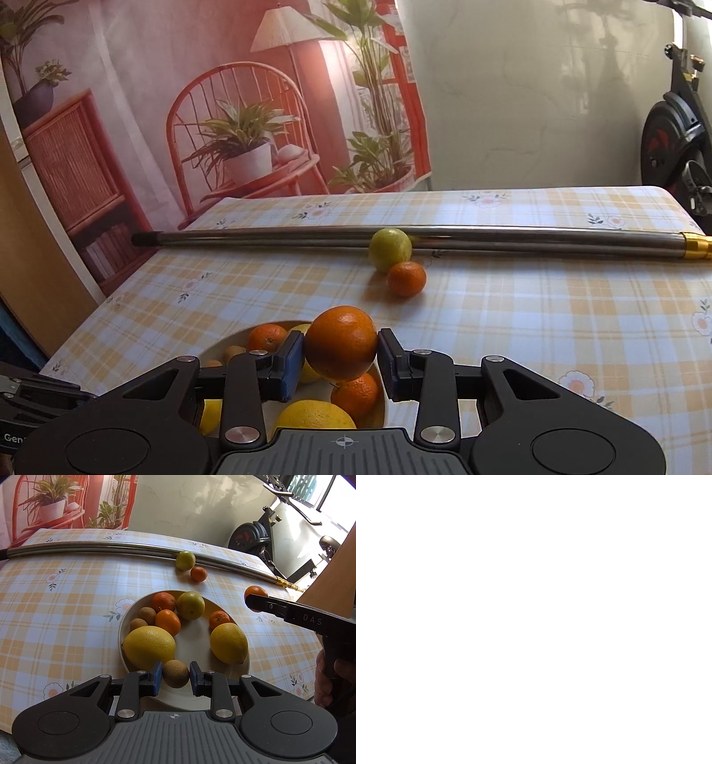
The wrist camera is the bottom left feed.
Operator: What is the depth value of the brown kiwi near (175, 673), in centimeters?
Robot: 12.9
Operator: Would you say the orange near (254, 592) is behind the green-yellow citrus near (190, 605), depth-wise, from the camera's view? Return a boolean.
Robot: false
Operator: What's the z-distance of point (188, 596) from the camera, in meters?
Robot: 0.253
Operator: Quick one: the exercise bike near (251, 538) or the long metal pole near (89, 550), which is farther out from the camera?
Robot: exercise bike
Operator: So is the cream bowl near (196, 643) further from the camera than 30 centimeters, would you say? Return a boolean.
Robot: false
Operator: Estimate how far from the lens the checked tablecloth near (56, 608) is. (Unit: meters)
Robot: 0.222
